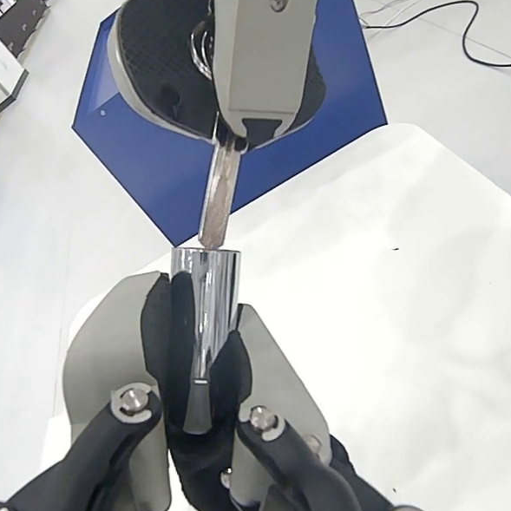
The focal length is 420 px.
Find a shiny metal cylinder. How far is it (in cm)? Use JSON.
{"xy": [212, 270], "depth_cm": 11.1}
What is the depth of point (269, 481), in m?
0.079
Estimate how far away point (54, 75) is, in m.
5.230
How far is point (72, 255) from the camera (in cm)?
221.3
